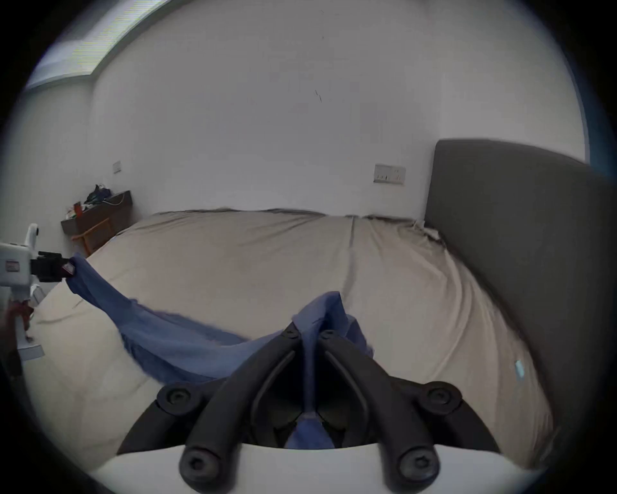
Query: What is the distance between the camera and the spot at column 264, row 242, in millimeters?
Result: 706 mm
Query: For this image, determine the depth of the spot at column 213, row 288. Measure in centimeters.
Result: 46.5 cm
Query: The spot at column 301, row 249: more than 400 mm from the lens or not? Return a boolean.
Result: True
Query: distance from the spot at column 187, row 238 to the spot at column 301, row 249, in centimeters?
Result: 54.2 cm
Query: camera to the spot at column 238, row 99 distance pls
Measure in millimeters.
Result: 733 mm
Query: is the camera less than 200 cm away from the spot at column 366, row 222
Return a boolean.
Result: True
